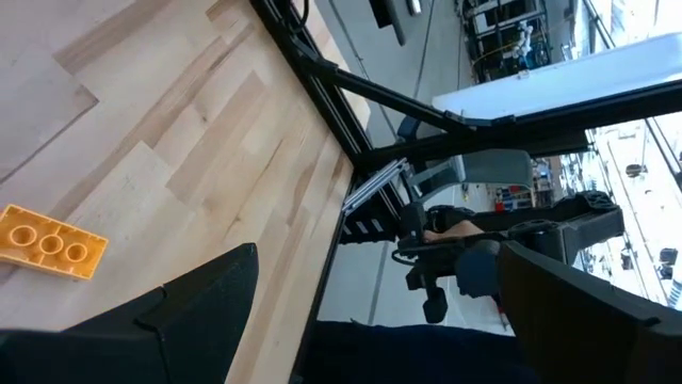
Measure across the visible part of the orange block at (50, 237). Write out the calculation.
Actual span: about 3.3 cm
Edges: (40, 269), (57, 220)
Apparent span = sqrt((57 - 40)^2 + (269 - 220)^2) = 52 px
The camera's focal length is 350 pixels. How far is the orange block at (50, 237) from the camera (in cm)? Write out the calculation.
Depth = focal length * actual span / apparent span = 350 * 3.3 / 52 = 22.2 cm
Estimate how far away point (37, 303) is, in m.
0.239
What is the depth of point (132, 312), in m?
0.065
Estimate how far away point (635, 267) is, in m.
3.753
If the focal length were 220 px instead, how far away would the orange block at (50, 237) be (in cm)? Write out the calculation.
Depth = focal length * actual span / apparent span = 220 * 3.3 / 52 = 14.0 cm
